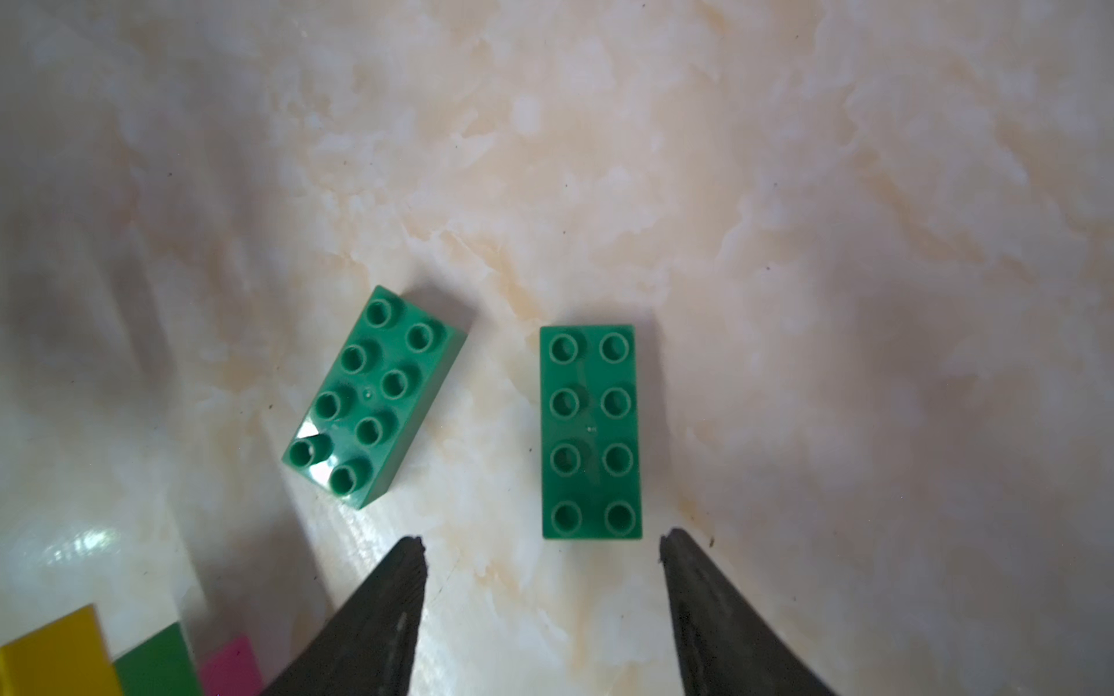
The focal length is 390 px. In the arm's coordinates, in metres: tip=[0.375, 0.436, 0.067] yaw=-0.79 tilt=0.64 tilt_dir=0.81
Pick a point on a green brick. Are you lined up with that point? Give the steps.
Green brick: at (380, 385)
Where the gripper would land, going straight down: (549, 527)
Offset right in the image ≈ -0.055 m
Offset up in the image ≈ 0.041 m
Image right, in the arm's axes = (cos(yaw), sin(yaw)) = (cos(-0.79), sin(-0.79)) = (0.704, -0.710)
Image up, in the arm's axes = (-sin(yaw), cos(yaw)) = (0.710, 0.704)
Move = offset right * image right + offset up * image up = -0.055 * (0.704, -0.710) + 0.041 * (0.710, 0.704) = (-0.010, 0.068) m
Target = tip + move = (0.375, 0.436) + (-0.010, 0.068) = (0.365, 0.504) m
Length of the move = sqrt((-0.010)^2 + 0.068^2) = 0.069 m
Lined up (within 0.02 m)? 0.069 >= 0.02, so no
